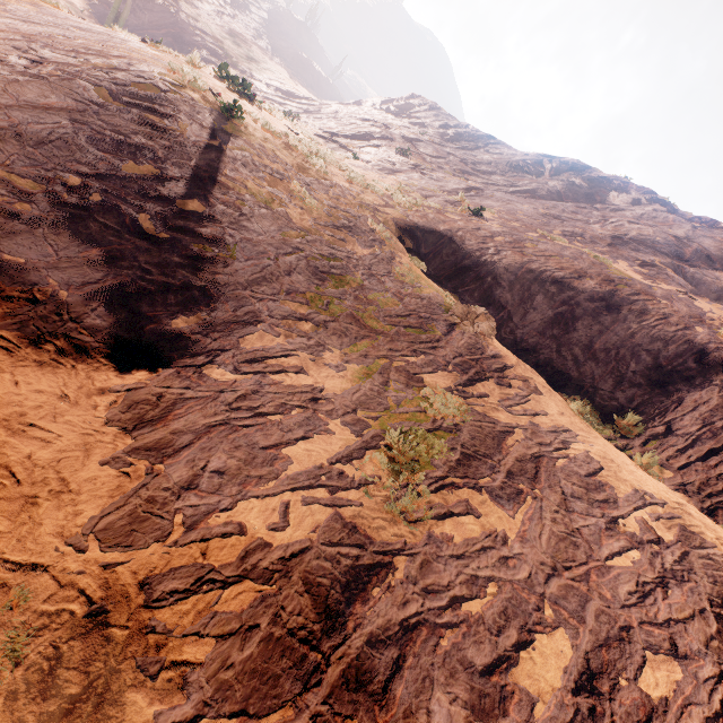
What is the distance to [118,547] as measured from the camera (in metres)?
3.11

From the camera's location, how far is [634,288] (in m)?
11.3

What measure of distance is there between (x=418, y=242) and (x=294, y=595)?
1040cm

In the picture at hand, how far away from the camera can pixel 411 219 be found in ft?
37.8

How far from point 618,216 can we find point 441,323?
22.1m

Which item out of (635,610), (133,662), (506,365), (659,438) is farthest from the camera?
(659,438)

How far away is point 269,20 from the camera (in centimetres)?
6925

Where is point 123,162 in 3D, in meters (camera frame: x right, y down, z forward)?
(-4.19, -3.52, 6.38)

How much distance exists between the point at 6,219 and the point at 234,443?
449 centimetres

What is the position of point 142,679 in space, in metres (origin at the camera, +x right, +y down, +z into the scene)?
(-1.54, 2.24, 2.55)

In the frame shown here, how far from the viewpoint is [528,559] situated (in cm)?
411

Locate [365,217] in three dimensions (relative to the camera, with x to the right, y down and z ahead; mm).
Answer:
(112, -4078, 10234)

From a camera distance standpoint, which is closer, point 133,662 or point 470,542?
point 133,662

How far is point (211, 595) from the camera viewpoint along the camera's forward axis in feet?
9.93

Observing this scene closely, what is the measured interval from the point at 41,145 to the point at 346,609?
26.0ft

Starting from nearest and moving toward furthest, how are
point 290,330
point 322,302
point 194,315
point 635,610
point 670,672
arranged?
1. point 670,672
2. point 635,610
3. point 194,315
4. point 290,330
5. point 322,302

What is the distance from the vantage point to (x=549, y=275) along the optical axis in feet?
36.1

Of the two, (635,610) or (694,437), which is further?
(694,437)

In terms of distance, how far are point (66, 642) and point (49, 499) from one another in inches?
50.6

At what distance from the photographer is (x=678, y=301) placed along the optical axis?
11516 mm

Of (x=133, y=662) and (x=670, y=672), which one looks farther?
(x=670, y=672)

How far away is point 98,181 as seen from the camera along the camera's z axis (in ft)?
19.6

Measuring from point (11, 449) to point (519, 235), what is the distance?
14.4 meters
